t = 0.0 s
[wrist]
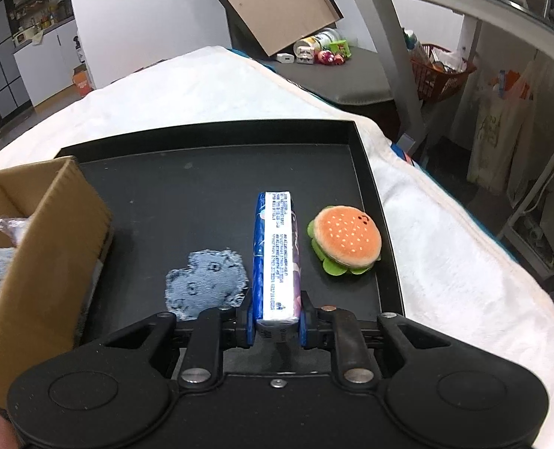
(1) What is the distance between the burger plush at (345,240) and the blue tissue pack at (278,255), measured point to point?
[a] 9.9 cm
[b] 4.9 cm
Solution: [a] 9.9 cm
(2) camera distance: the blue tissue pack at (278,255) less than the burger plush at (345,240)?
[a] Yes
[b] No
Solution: [a] Yes
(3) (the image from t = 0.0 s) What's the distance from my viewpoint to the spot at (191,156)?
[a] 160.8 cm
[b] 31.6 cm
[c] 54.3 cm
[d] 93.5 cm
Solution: [b] 31.6 cm
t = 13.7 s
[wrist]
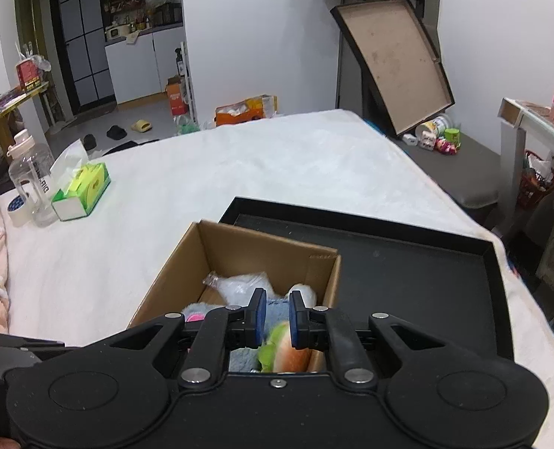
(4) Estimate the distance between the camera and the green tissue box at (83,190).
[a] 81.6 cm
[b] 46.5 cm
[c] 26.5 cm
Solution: [b] 46.5 cm
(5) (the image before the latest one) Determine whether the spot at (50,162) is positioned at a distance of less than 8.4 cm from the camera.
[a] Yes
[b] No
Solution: [b] No
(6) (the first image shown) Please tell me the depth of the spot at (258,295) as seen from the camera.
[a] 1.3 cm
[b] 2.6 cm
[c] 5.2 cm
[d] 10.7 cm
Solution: [d] 10.7 cm
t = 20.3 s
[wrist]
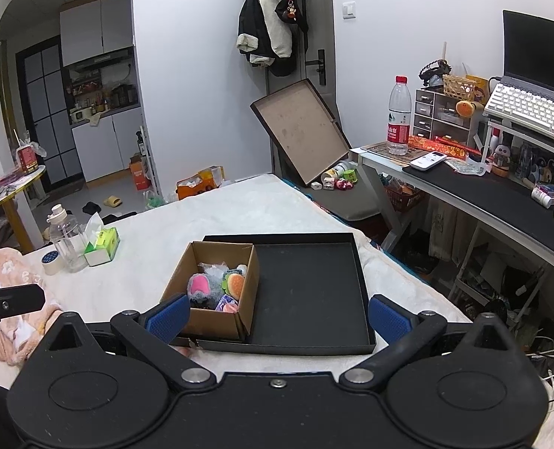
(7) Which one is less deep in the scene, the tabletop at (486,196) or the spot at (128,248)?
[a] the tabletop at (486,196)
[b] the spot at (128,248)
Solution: [a] the tabletop at (486,196)
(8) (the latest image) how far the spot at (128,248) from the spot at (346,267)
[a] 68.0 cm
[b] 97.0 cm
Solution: [a] 68.0 cm
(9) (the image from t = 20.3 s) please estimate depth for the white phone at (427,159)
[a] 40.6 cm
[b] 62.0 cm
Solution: [b] 62.0 cm
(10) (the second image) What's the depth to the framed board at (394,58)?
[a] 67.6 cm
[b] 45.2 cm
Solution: [a] 67.6 cm
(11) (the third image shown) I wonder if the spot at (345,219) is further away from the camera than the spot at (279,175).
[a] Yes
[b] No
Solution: [b] No
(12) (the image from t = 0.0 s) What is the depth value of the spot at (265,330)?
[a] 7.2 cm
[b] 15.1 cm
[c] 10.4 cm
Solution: [c] 10.4 cm
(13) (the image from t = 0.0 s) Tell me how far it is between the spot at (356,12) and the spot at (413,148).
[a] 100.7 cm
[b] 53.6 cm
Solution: [b] 53.6 cm
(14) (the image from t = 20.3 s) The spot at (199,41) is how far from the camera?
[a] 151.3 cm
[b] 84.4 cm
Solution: [a] 151.3 cm
